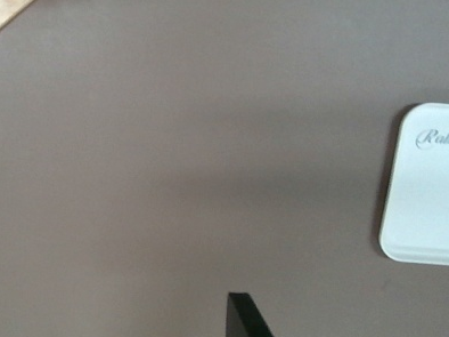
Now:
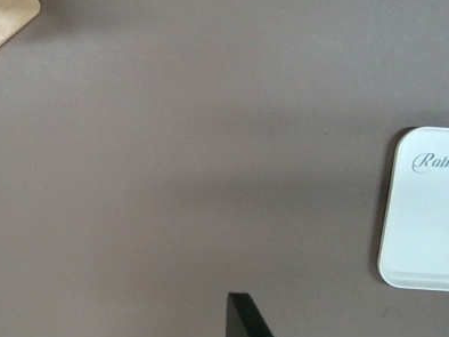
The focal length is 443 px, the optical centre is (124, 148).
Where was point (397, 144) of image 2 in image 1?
[401, 120]
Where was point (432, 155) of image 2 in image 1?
[435, 132]
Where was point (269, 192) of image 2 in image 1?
[274, 166]
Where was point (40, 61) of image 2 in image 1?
[52, 33]
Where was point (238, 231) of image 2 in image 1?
[243, 204]
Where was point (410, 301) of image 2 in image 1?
[410, 275]
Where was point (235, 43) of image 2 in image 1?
[244, 18]
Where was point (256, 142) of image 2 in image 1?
[263, 116]
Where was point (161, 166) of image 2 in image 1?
[169, 139]
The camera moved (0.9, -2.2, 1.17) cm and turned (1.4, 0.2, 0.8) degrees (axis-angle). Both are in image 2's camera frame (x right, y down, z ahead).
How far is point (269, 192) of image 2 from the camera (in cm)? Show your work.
In image 1: (274, 166)
Lens distortion: small
Without the rotation = (274, 166) rotated by (-1.4, -0.2, -0.8) degrees = (273, 175)
Parallax in y = 175 − 192 = -17 px
Pixels from centre = 175 − 148 = 27 px
Depth = (focal length × move down − pixels from centre × move ahead) ÷ parallax = (443 × (-2.2) − 27 × 1.17) ÷ (-17) = (-974.6 − 31.59) ÷ (-17) = -1006.19 ÷ (-17) = 59.2 cm
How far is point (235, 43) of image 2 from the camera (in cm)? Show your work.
In image 1: (244, 18)
Lens distortion: small
Without the rotation = (244, 18) rotated by (-1.4, -0.2, -0.8) degrees = (240, 28)
Parallax in y = 28 − 43 = -15 px
Pixels from centre = 28 − 148 = -120 px
Depth = (focal length × move down − pixels from centre × move ahead) ÷ parallax = (443 × (-2.2) − (-120) × 1.17) ÷ (-15) = (-974.6 − (-140.4)) ÷ (-15) = -834.2 ÷ (-15) = 55.6 cm
